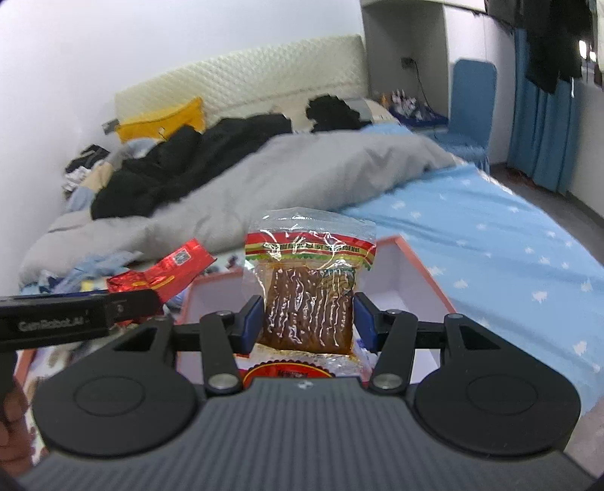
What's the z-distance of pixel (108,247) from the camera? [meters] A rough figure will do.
Around 0.59 m.

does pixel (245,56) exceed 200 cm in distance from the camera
No

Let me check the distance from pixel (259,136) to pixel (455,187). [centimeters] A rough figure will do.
Close to 64 cm.

